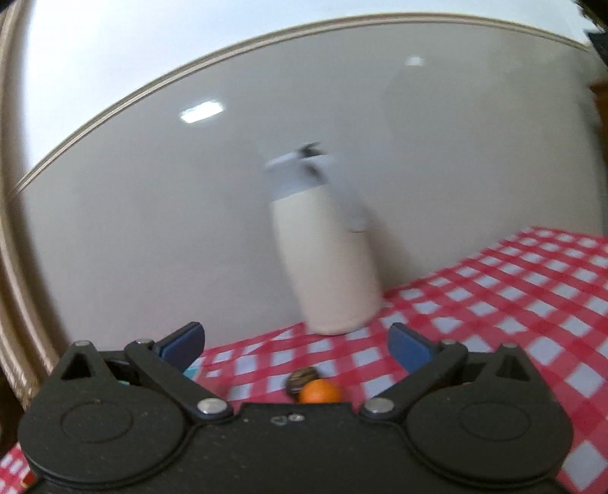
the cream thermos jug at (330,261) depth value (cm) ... 37.6
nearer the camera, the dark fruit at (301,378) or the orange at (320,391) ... orange
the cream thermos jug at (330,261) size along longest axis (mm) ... 265
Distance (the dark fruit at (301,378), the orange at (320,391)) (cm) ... 4.6
